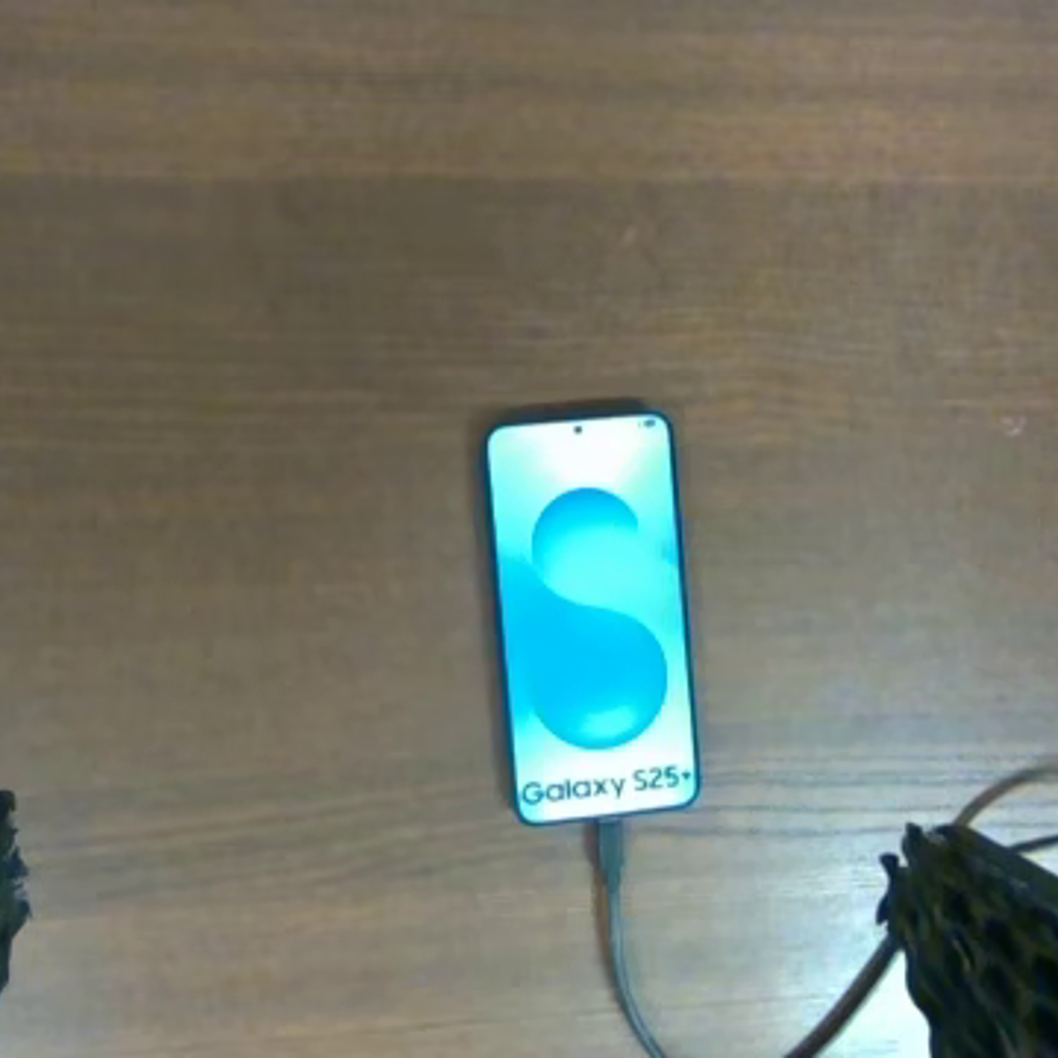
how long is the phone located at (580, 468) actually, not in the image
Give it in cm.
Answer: 15.9 cm.
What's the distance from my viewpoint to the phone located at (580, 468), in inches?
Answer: 14.7 in.
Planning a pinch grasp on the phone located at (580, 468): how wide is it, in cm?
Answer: 7.6 cm.
